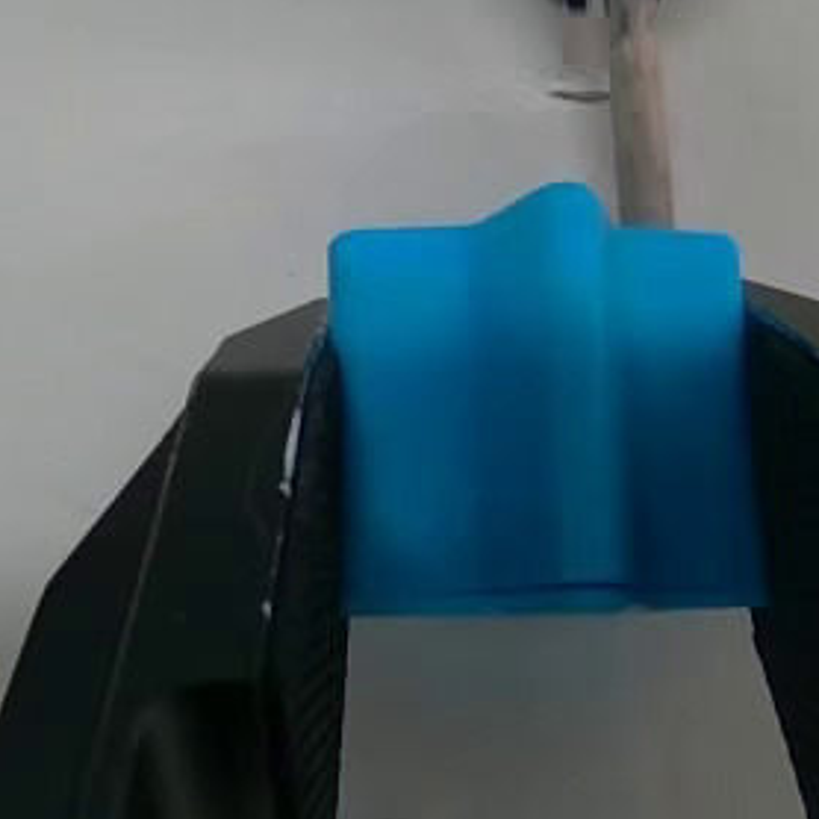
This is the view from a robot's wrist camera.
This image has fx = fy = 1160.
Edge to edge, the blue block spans 3 cm.
